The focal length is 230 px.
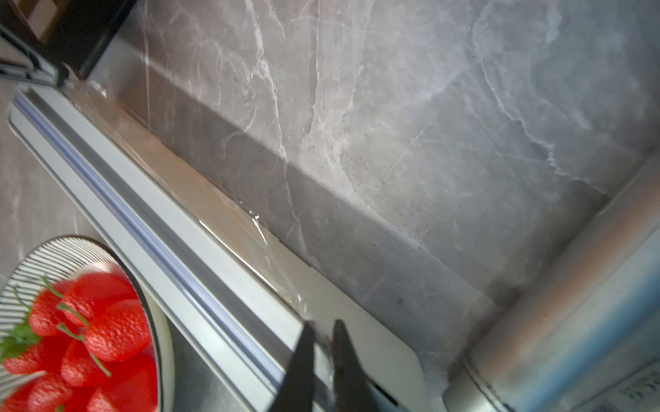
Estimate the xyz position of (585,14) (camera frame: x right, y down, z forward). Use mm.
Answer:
(155, -102, 136)

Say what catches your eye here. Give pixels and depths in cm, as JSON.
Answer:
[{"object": "grey rod", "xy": [557, 335], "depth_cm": 10.1}]

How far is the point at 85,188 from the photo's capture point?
146mm

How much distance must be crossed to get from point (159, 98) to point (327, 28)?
0.576ft

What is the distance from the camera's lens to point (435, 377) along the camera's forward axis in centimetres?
13.8

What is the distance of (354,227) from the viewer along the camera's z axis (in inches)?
6.36

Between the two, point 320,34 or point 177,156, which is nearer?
point 320,34

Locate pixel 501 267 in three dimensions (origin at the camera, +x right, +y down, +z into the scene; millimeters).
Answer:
(104, 36, 134)

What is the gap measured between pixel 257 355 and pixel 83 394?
20.0 cm

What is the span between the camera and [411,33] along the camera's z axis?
0.164 m

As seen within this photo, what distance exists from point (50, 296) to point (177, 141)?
15.2 cm

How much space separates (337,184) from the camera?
0.552 feet

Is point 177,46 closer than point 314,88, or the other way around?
point 314,88

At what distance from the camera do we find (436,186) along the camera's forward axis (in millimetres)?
149

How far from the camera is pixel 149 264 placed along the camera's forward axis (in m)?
0.123

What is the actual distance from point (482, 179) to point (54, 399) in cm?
33.9

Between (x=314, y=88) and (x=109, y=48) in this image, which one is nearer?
(x=314, y=88)

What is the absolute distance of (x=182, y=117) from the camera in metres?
0.218
